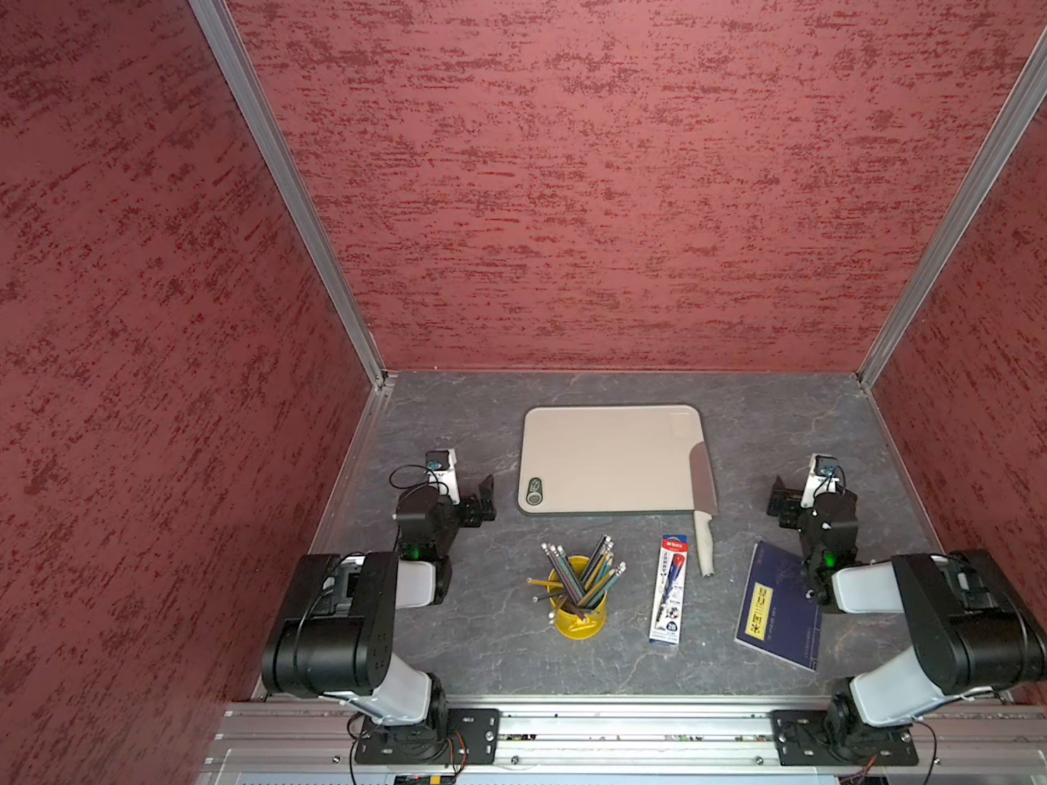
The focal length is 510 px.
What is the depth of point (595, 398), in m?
1.191
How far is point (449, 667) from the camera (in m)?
0.821
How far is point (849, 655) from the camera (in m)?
0.833
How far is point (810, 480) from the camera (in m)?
0.840
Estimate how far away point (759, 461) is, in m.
1.076
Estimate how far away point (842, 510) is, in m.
0.732
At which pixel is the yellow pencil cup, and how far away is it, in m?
(569, 622), 0.783 m
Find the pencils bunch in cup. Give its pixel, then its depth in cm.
(578, 596), 81.6 cm
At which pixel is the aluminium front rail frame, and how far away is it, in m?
(975, 784), 0.758 m
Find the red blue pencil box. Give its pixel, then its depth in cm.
(671, 570), 90.7 cm
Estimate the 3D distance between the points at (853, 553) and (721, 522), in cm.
28.2
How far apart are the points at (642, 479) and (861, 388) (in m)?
0.620
